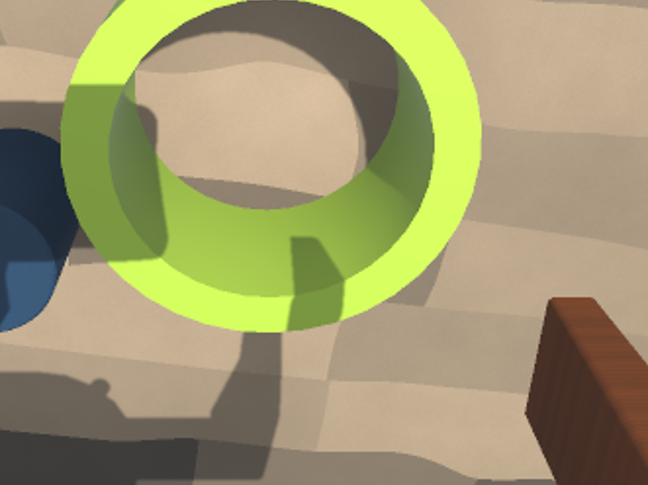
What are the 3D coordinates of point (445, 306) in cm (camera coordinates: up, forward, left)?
(-2.1, 26.8, -4.0)

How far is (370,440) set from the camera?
0.968ft

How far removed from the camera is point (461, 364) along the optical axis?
281mm

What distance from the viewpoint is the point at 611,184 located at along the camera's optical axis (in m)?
0.250

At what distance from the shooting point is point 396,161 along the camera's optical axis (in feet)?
0.721

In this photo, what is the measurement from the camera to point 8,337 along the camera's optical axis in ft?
0.850

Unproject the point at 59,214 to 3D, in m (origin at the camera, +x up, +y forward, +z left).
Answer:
(0.007, 0.205, 0.069)

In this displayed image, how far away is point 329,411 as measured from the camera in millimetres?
286

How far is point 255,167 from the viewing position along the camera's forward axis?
0.236m

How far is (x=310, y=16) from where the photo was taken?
0.215 meters

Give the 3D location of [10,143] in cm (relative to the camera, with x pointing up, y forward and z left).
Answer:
(2.7, 21.3, 8.7)

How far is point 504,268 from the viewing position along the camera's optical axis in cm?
26.2
